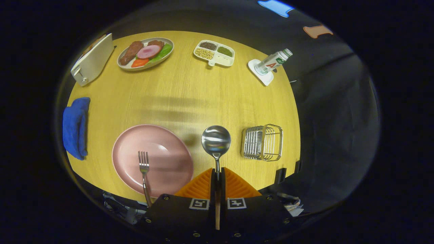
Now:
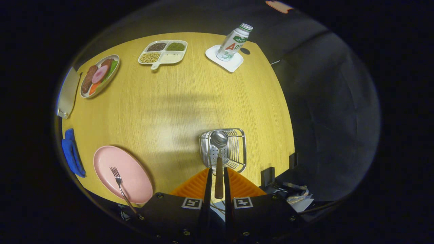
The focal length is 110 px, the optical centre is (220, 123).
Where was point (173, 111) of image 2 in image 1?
[224, 107]
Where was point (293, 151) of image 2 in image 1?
[298, 159]
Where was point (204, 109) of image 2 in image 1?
[246, 110]
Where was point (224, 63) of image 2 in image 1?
[260, 77]
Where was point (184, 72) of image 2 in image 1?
[233, 76]
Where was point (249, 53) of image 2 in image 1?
[276, 71]
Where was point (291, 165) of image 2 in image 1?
[296, 170]
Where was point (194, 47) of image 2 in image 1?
[238, 56]
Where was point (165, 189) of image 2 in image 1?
hidden
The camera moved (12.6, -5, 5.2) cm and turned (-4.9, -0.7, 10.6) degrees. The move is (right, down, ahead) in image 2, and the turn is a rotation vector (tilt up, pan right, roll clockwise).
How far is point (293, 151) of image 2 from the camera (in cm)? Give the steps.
Same point in image 1: (298, 159)
Lens distortion: too large to triangulate
Depth ≈ 41.4 cm
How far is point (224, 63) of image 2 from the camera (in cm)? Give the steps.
Same point in image 1: (260, 77)
Lens distortion: too large to triangulate
Depth ≈ 35.2 cm
